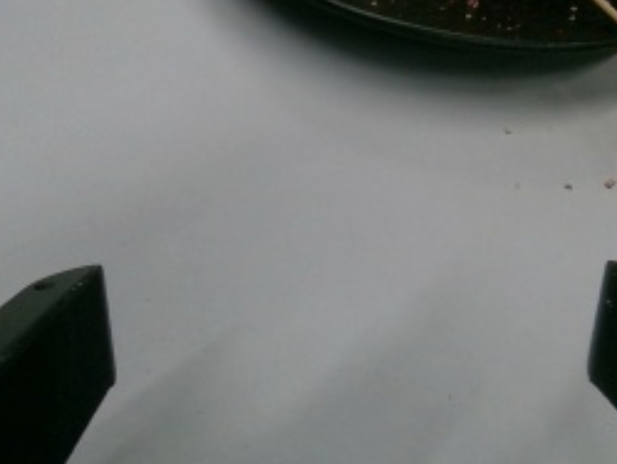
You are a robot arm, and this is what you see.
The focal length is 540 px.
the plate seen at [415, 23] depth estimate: 6.6 inches
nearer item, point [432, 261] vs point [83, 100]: Point [432, 261]
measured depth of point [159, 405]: 4.6 inches
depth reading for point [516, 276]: 5.8 inches
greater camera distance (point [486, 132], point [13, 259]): Point [486, 132]
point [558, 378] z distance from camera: 5.1 inches
